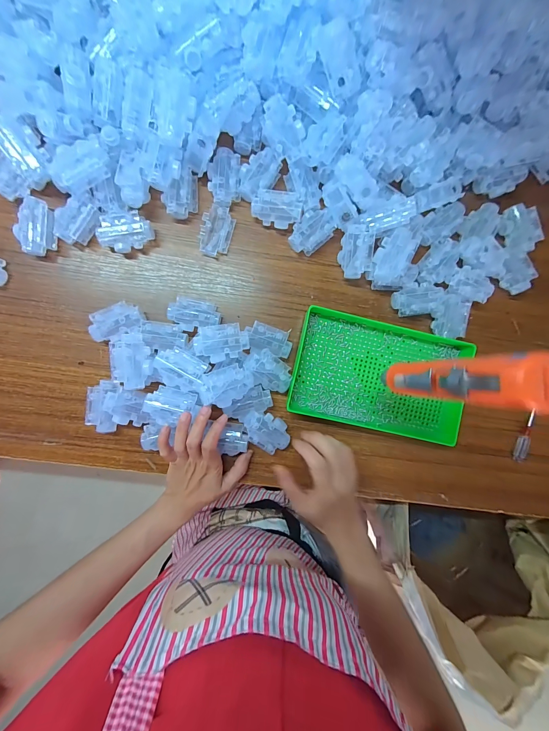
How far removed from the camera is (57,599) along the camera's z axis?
0.298 meters

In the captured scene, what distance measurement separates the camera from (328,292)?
42.2cm

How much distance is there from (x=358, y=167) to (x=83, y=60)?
0.357 meters

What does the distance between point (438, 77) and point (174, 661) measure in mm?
644

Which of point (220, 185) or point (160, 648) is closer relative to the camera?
point (160, 648)

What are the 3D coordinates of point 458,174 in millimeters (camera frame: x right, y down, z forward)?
(264, -273, 406)

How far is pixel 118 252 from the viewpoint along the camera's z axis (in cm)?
39.2

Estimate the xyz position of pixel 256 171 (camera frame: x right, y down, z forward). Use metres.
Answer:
(-0.024, -0.266, 0.388)

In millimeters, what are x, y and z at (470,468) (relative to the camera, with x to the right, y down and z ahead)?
(301, 158, 436)

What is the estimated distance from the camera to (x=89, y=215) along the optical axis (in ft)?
1.235

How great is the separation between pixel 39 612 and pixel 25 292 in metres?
0.380

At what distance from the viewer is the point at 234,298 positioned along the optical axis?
0.412 m

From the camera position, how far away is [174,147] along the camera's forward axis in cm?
35.7

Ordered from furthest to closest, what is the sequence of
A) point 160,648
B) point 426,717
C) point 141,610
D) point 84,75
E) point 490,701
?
point 490,701
point 84,75
point 426,717
point 141,610
point 160,648

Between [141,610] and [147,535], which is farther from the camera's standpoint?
[147,535]

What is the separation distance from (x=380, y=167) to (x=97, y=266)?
41.0cm

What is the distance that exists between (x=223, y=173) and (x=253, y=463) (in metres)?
0.406

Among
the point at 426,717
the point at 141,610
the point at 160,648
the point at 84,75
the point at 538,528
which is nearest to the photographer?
the point at 160,648

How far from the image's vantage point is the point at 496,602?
661 mm

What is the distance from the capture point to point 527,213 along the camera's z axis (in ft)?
1.340

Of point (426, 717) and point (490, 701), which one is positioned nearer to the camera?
point (426, 717)

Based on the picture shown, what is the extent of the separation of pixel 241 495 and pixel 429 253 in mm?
492

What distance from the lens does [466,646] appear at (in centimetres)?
46.5
